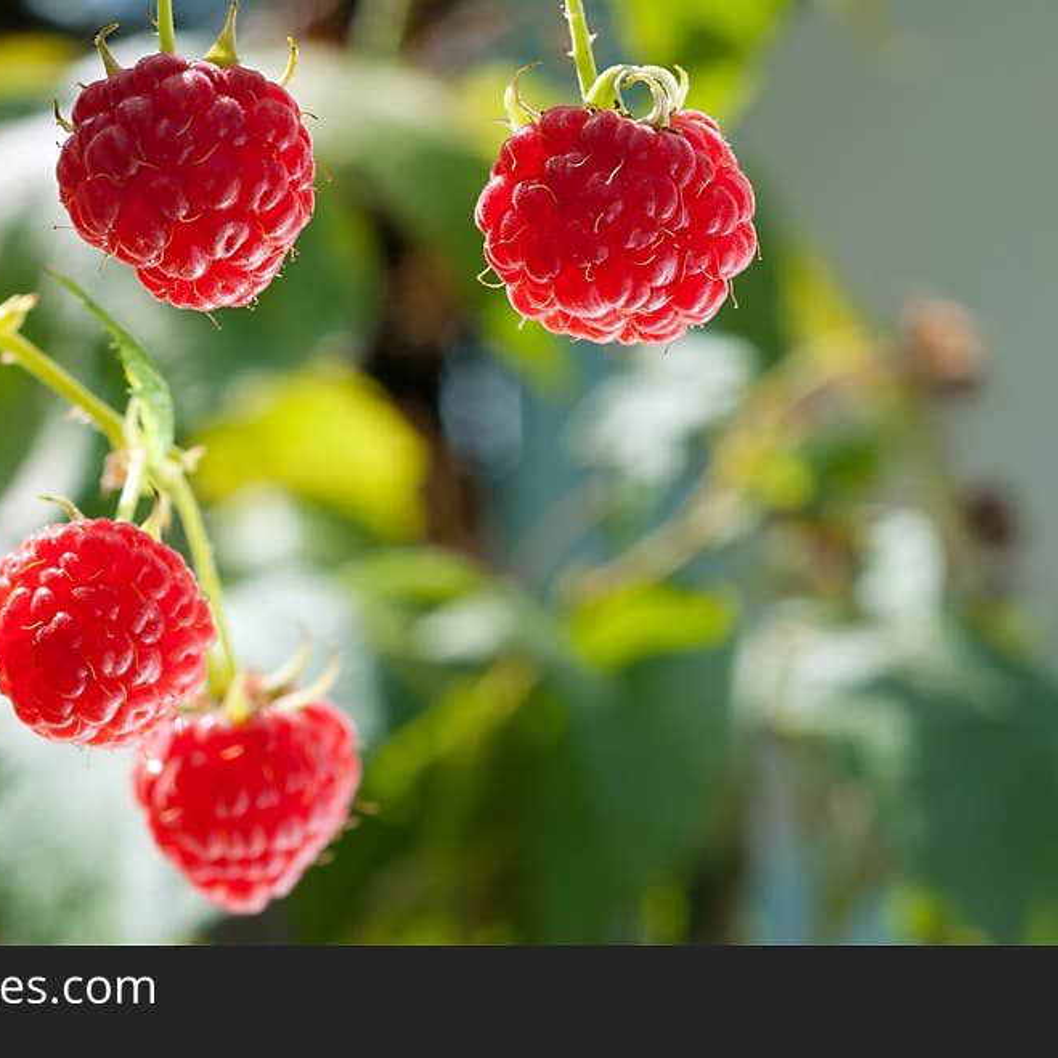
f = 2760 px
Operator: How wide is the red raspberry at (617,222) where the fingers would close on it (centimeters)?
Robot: 1.9 cm
